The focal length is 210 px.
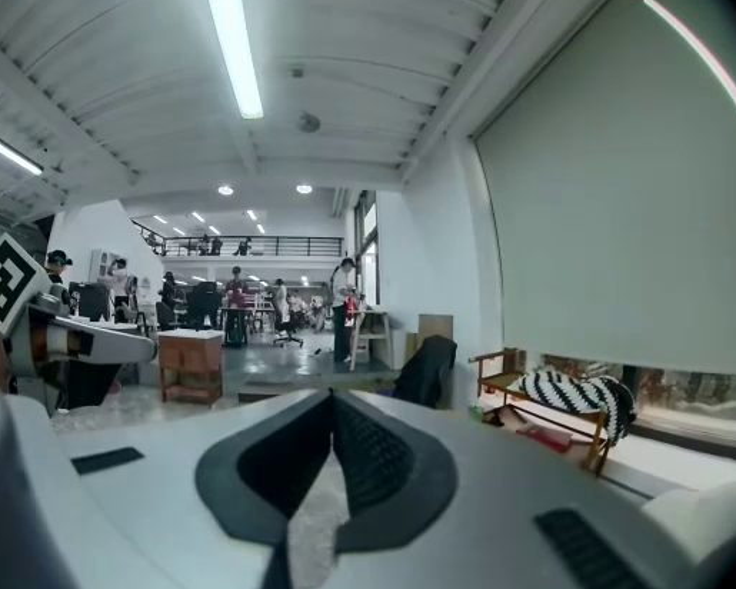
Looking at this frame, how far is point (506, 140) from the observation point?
1.323m

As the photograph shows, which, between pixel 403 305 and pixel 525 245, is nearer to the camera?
pixel 525 245

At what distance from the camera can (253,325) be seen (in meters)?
4.266

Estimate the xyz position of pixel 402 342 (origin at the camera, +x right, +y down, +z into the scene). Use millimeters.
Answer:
(430, 594, 2659)

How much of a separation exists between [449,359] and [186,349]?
2.370 meters

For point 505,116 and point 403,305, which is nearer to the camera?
point 505,116

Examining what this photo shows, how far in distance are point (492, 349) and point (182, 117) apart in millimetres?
3459

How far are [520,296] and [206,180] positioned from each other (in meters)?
3.482

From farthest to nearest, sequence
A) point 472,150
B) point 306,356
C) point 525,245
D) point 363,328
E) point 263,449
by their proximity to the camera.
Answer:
point 306,356
point 363,328
point 472,150
point 525,245
point 263,449

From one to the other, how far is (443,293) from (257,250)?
4.313 metres

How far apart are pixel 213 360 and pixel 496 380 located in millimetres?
2496

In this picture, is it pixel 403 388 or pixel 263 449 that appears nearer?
pixel 263 449

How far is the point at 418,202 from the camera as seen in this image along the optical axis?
241.9 cm

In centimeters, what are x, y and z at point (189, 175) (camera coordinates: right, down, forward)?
(-226.5, -154.9, 196.4)

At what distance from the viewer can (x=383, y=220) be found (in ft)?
12.026

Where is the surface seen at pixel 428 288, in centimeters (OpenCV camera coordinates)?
(64.0, -6.5, 228.2)

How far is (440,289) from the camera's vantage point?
2049 millimetres

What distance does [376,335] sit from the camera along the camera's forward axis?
265.9 centimetres

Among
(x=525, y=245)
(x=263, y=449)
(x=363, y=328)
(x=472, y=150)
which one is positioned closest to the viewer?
(x=263, y=449)

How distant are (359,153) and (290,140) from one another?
2.725 feet

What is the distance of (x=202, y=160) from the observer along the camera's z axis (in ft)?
6.301

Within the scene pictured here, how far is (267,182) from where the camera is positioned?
2300 mm

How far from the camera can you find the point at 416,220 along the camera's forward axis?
2.482 metres
